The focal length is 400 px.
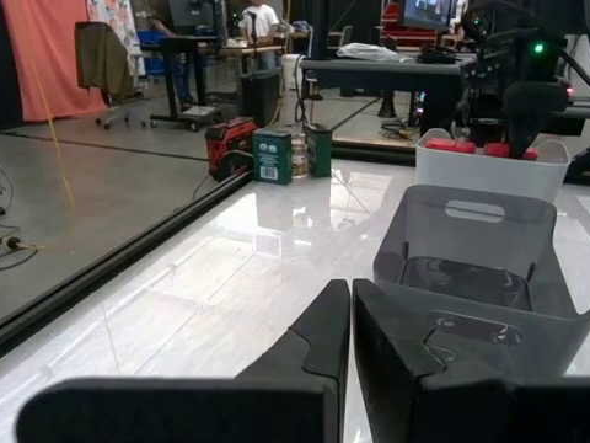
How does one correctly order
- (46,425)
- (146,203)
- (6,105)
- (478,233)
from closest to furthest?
1. (46,425)
2. (478,233)
3. (146,203)
4. (6,105)

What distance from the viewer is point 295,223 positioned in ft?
1.705

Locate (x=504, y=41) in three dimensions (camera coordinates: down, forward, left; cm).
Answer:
(-20.4, 43.9, -23.8)

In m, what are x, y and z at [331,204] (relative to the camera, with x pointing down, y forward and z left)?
(-0.023, 0.568, -0.053)

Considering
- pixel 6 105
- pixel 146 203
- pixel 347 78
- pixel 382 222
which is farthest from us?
pixel 6 105

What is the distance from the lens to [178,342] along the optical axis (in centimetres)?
33.0

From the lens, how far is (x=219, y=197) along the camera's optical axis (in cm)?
58.7

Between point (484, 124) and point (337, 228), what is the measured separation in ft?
1.105

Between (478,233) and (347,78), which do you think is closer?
(478,233)

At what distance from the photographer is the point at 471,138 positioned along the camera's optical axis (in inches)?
26.01

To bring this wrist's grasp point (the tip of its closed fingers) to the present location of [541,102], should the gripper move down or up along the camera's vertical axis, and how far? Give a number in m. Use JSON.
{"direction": "up", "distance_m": 0.148}

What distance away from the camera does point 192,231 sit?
50.7 centimetres

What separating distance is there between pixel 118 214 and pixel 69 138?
192.5 centimetres

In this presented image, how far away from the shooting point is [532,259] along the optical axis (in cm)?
37.1

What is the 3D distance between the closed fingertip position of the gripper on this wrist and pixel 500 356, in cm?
16.8

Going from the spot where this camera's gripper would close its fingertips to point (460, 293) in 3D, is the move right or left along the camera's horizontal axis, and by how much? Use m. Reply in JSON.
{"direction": "right", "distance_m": 0.142}

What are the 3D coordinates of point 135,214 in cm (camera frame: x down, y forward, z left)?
(-3.8, 235.5, 92.1)

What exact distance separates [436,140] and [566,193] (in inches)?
8.51

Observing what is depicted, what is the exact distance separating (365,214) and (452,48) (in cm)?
77.8

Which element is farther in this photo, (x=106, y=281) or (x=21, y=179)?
(x=21, y=179)

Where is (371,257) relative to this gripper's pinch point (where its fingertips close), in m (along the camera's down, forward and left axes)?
(0.020, 0.329, -0.070)

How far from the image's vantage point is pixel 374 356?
79 millimetres

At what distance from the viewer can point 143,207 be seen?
2.465m

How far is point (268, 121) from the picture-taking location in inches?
141.44

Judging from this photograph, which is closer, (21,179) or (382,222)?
(382,222)

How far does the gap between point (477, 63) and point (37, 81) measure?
12.962 ft

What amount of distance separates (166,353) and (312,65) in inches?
35.90
